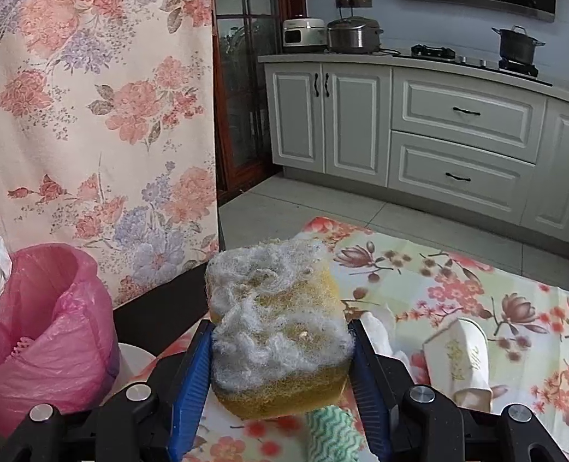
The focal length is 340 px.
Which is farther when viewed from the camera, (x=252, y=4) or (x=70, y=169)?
(x=252, y=4)

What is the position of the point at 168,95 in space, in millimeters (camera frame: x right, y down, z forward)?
(-214, -254, 566)

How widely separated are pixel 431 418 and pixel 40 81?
54.5 centimetres

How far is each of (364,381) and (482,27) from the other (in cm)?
208.8

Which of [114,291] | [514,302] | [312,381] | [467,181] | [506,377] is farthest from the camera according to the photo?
[467,181]

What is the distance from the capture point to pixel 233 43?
1.830m

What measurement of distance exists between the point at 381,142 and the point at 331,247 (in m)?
1.348

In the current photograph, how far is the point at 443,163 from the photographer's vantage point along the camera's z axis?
58.15 inches

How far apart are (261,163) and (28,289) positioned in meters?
1.908

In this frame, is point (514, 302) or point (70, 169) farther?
point (70, 169)

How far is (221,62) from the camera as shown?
5.961 feet

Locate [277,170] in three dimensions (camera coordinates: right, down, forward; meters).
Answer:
(-0.049, -0.411, 2.252)

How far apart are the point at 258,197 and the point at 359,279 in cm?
163.2

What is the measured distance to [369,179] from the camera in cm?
178.3

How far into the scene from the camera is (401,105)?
1.471 metres

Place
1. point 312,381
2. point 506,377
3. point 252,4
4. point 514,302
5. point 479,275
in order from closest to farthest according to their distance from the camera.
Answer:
point 312,381 < point 506,377 < point 514,302 < point 479,275 < point 252,4

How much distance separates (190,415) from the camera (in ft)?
0.247

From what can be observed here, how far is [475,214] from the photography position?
1.505 metres

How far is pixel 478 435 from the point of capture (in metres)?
0.059

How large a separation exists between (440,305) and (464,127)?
1310mm

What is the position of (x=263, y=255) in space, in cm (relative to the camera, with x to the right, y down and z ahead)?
(-0.8, 1.0, 13.0)

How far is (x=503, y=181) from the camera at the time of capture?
1.324 meters

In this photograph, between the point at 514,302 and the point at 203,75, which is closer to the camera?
the point at 514,302
